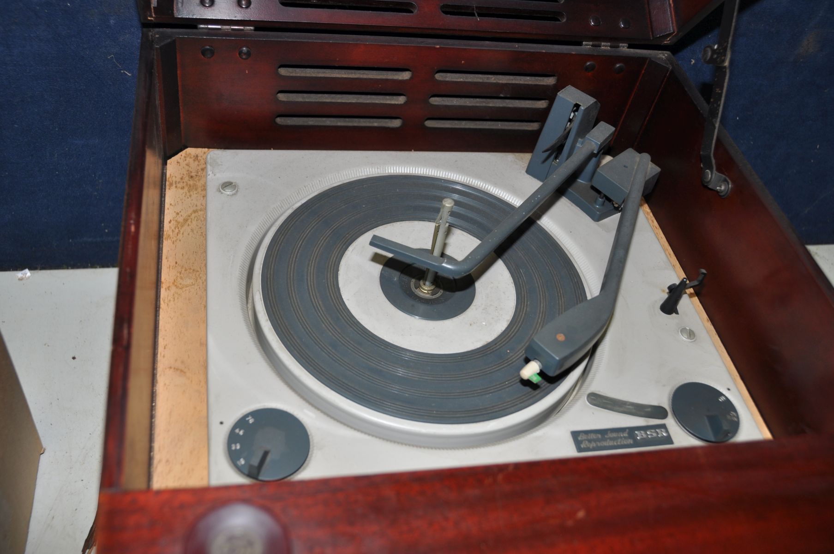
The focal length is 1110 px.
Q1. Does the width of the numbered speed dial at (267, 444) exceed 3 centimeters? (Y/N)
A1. Y

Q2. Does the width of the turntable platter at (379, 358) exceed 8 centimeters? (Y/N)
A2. Y

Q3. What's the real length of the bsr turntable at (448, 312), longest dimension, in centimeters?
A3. 33.0 centimeters

